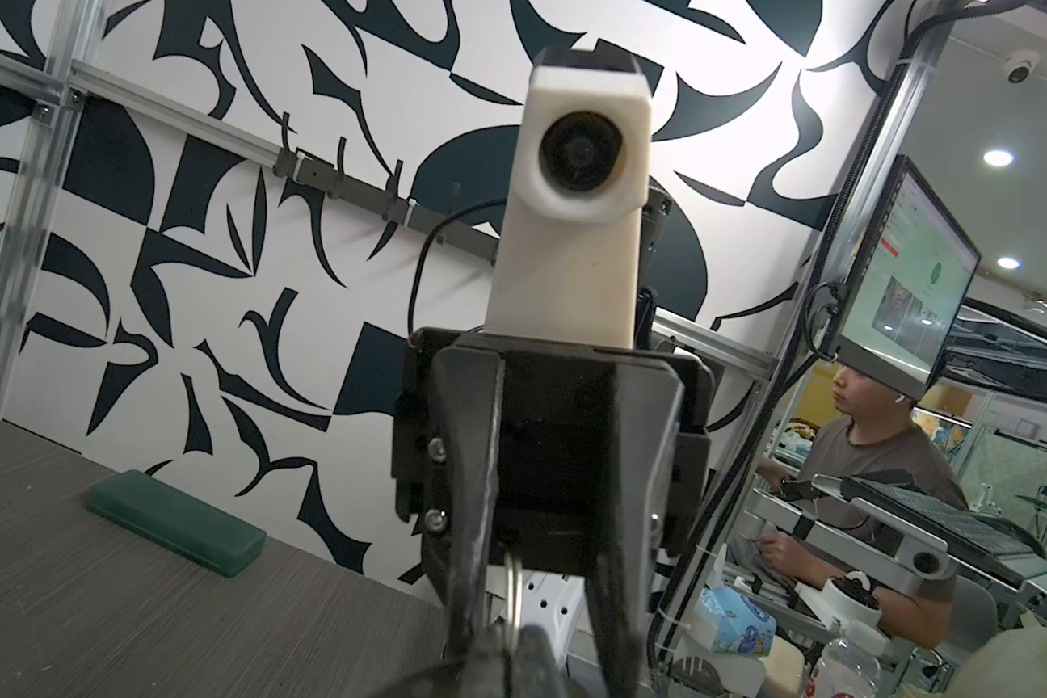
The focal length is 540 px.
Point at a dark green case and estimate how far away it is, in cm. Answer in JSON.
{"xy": [132, 499], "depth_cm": 63.8}
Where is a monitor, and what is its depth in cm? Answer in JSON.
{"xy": [918, 257], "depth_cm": 63.6}
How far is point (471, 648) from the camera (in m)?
0.084
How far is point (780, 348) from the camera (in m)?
0.742
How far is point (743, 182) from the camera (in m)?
0.725
